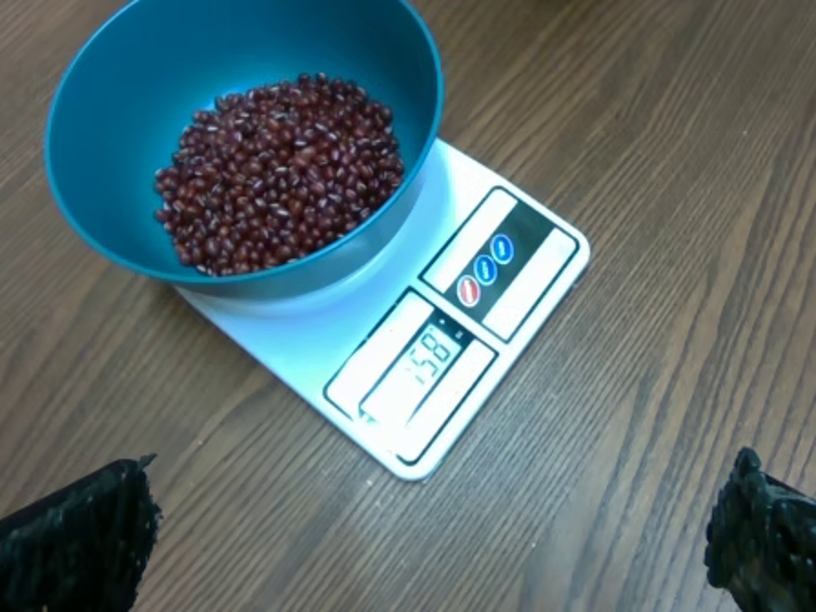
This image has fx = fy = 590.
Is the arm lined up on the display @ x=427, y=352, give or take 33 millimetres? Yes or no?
no
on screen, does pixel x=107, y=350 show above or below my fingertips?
above
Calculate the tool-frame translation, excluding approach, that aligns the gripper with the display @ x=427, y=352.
7 millimetres left / 80 millimetres down
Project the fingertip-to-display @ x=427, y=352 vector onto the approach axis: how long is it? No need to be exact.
169 millimetres
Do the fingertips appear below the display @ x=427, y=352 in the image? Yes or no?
yes
